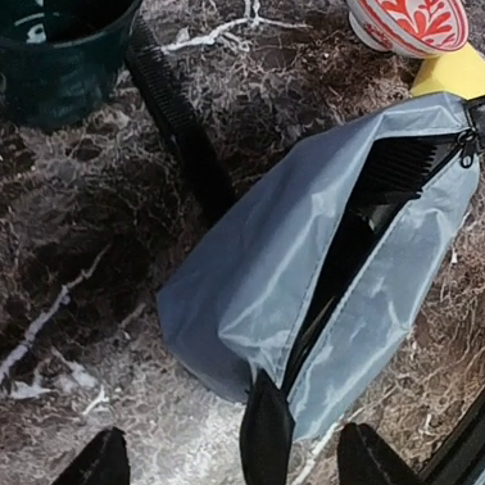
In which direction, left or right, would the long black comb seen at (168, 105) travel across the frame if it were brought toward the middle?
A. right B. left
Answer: A
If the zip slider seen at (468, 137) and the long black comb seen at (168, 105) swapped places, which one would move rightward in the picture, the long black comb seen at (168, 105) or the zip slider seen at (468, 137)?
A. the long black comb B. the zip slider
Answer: A
